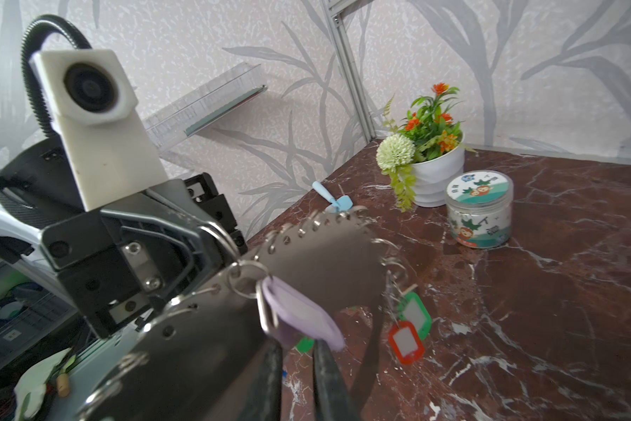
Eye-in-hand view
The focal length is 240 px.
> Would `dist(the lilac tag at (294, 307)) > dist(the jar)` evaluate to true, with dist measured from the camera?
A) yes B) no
B)
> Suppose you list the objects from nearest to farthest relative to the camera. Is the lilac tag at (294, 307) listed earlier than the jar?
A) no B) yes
B)
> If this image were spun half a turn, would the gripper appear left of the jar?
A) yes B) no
B)
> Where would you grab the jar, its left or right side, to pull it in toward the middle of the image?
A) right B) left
B)
